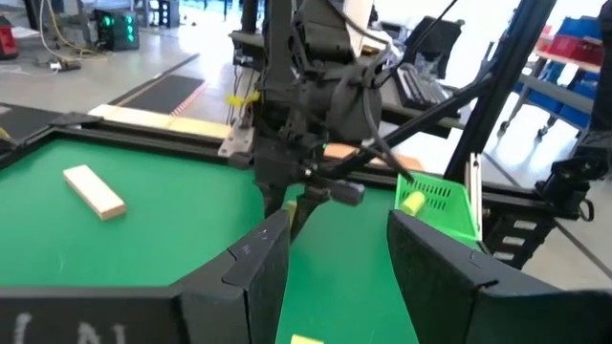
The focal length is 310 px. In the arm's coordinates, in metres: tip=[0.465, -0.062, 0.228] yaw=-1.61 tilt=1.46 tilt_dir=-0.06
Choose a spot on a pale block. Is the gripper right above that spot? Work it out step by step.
Pale block: pixel (92, 189)
Spot straight below the gripper: below the picture
Gap right in the picture: about -0.276 m
Gap up in the picture: about 0.274 m
Picture right, in the arm's axes = (cos(yaw), sin(yaw)) = (cos(-1.61), sin(-1.61)) = (-0.039, -0.999)
Picture up, in the arm's axes = (-sin(yaw), cos(yaw)) = (0.999, -0.039)
Move = gap right * picture right + gap up * picture up = -0.276 * (-0.039, -0.999) + 0.274 * (0.999, -0.039) = (0.284, 0.265) m
Target = tip + move = (0.465, -0.062) + (0.284, 0.265) = (0.749, 0.203) m
Distance to move = sqrt(0.284^2 + 0.265^2) = 0.388 m
Lined up (within 0.02 m)? 0.388 >= 0.02, so no
